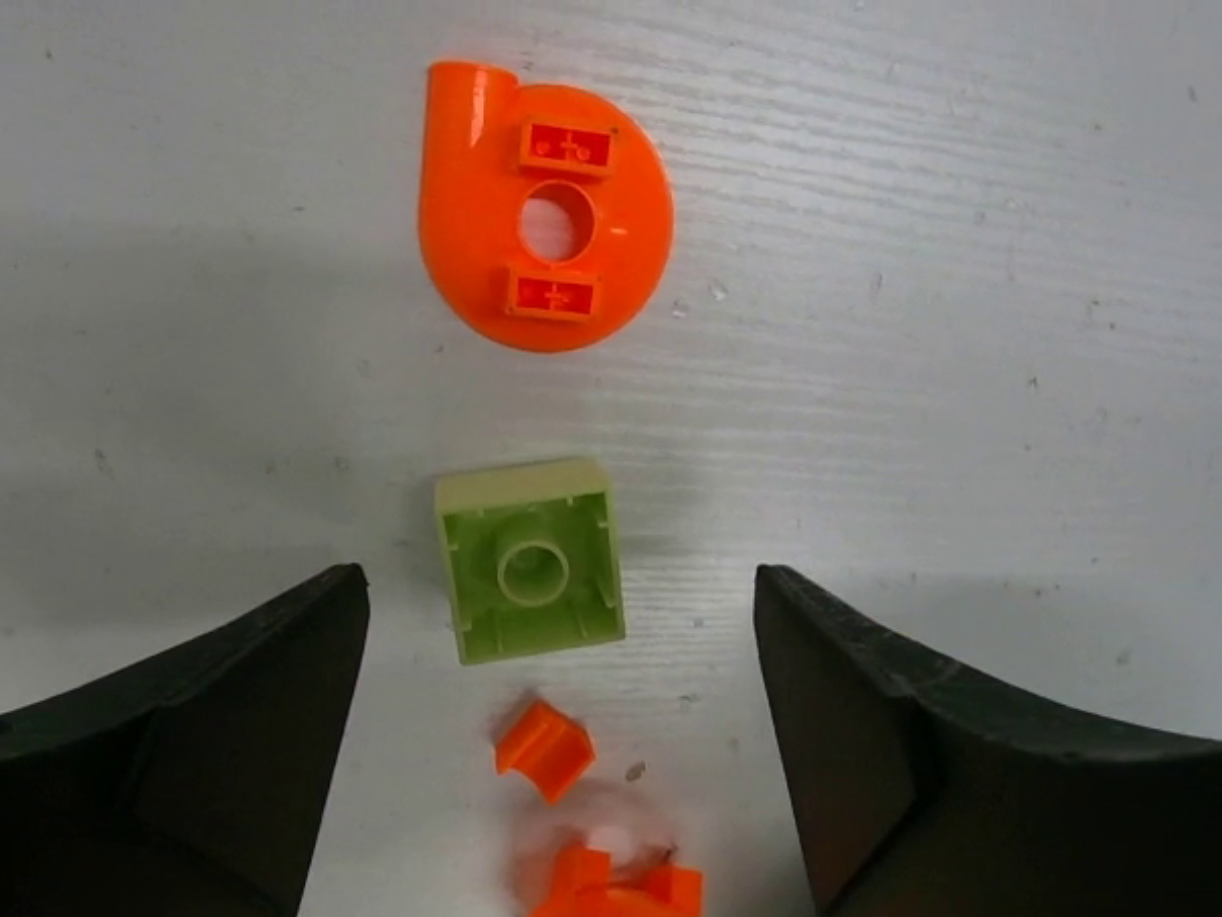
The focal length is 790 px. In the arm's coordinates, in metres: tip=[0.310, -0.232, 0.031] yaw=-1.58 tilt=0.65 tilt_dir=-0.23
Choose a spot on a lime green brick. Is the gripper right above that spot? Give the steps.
Lime green brick: at (529, 531)
Spot straight below the gripper: (555, 583)
Error right in the picture ≈ -0.005 m
Error up in the picture ≈ 0.012 m
Picture right, in the arm's axes = (cos(yaw), sin(yaw)) = (cos(-1.58), sin(-1.58)) = (-0.009, -1.000)
Picture up, in the arm's axes = (-sin(yaw), cos(yaw)) = (1.000, -0.009)
Move = error right × picture right + error up × picture up = -0.005 × (-0.009, -1.000) + 0.012 × (1.000, -0.009) = (0.012, 0.005) m
New position = tip + move = (0.310, -0.232) + (0.012, 0.005) = (0.322, -0.227) m
Length of the move = √(0.012² + 0.005²) = 0.013 m
Lined up (within 0.02 m)? 0.013 < 0.02, so yes
